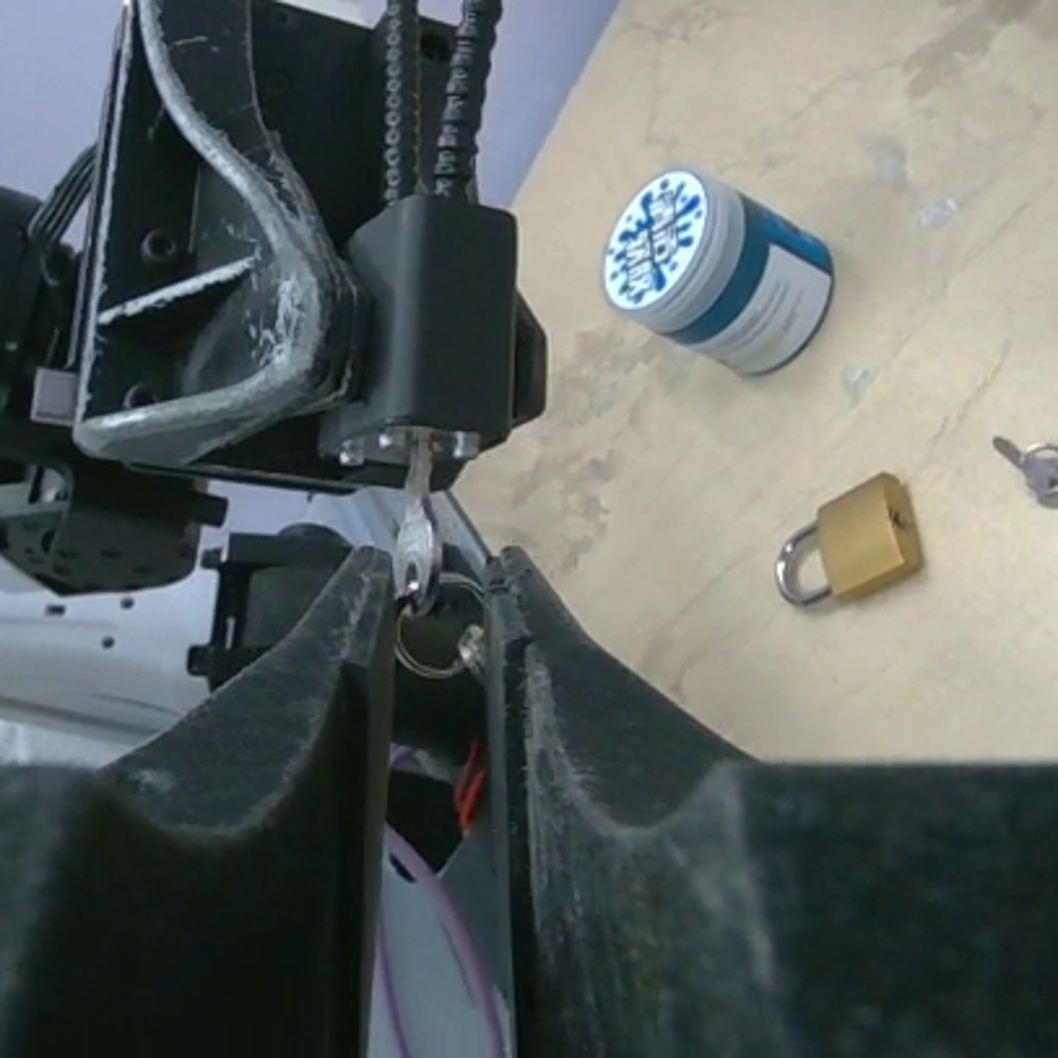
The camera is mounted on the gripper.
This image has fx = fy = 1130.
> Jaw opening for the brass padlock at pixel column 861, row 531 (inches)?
My estimate is 1.5 in.
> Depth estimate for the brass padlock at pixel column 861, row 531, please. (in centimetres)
Somewhere near 38.9 cm.
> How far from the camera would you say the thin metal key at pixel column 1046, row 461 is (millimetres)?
About 350 mm from the camera.
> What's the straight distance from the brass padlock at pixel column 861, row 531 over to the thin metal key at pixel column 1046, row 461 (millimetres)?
Just about 63 mm.
